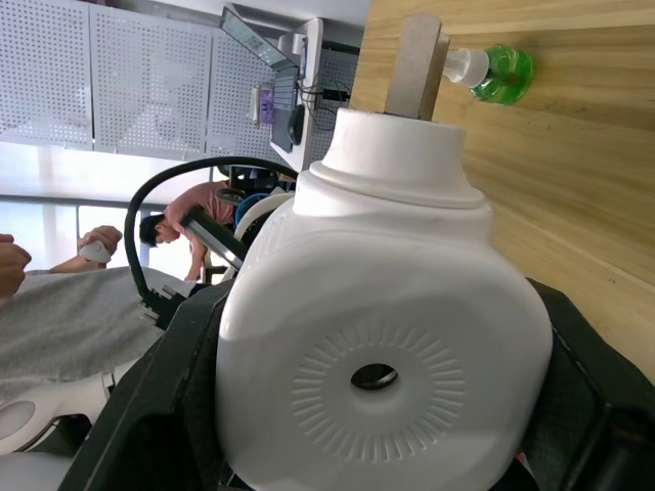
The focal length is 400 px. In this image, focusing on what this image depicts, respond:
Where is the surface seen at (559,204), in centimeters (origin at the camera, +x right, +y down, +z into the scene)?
(16.7, -3.2, 28.5)

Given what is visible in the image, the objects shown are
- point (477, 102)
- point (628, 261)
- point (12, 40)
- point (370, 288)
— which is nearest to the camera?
point (370, 288)

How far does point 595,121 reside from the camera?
0.862ft

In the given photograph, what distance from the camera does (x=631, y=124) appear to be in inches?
9.48

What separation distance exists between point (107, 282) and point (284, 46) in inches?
32.61

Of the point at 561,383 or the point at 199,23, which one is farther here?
the point at 199,23

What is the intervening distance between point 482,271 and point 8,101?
4.861 ft

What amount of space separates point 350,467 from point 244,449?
20 millimetres

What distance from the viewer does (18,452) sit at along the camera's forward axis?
0.908ft

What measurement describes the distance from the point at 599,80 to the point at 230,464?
314mm

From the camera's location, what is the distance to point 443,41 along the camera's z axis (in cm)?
6.6

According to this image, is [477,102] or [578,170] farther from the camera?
[477,102]

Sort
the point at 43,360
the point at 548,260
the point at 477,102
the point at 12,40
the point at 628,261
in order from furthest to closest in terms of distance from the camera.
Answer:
the point at 12,40
the point at 43,360
the point at 477,102
the point at 548,260
the point at 628,261

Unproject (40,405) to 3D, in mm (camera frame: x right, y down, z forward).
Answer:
(-226, 123, 309)

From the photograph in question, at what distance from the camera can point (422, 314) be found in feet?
0.21

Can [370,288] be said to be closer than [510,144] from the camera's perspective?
Yes

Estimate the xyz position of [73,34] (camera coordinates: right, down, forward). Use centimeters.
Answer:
(-72.2, -60.6, 110.5)

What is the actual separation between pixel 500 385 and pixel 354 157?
4.5 centimetres

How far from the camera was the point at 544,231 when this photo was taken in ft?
0.97

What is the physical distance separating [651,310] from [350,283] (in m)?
0.25

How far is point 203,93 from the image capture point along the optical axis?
1278 mm

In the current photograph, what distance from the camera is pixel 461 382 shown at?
0.220 feet

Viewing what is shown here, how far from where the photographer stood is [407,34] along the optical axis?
0.07 m
